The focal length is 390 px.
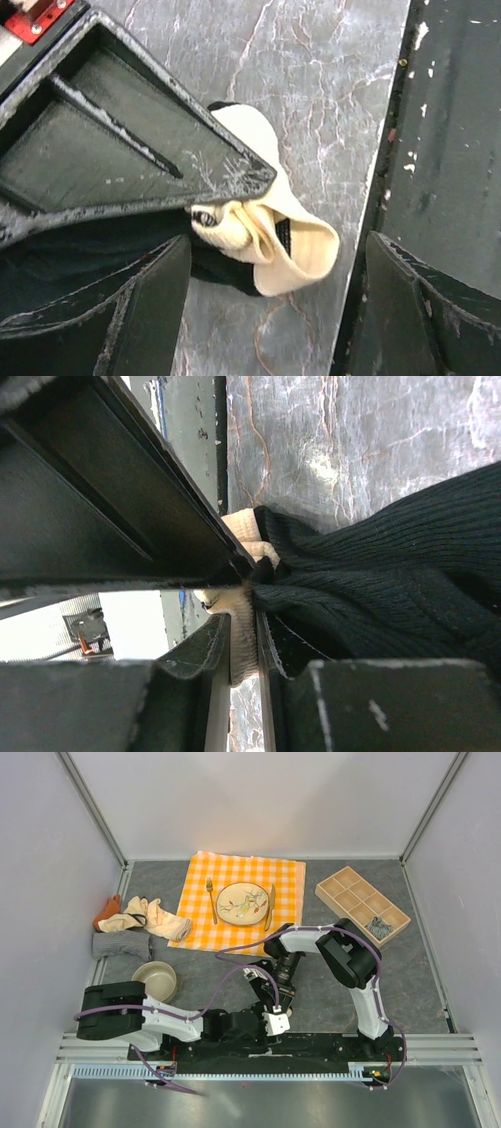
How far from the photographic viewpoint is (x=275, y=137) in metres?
0.17

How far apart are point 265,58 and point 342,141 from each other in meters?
0.06

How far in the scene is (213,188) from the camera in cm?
13.6

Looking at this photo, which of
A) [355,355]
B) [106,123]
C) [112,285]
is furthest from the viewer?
[355,355]

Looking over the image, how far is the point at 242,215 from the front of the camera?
142mm

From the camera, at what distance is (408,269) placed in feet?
0.34

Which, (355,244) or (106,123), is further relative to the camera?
(355,244)

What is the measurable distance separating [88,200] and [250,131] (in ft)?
0.23

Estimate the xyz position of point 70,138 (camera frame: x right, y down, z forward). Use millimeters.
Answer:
(-54, -15, 122)

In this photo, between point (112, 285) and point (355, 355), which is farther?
point (355, 355)

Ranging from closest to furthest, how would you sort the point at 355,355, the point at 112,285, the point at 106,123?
1. the point at 112,285
2. the point at 106,123
3. the point at 355,355

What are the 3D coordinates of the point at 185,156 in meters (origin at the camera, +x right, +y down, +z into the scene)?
(-0.022, -0.010, 0.134)

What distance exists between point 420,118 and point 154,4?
0.15 meters

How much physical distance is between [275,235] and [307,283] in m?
0.02

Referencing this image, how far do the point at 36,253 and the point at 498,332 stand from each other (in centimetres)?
17.1

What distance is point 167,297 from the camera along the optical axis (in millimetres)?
121

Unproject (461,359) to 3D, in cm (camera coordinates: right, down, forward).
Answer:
(3.9, 3.2, 6.9)

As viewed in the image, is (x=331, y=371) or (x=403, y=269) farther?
(x=331, y=371)

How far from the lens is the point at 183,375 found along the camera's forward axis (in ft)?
0.58

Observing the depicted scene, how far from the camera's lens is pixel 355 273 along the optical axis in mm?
161

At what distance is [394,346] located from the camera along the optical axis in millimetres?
111

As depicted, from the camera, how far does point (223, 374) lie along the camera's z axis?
6.71 inches

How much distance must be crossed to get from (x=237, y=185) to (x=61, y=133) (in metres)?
0.06
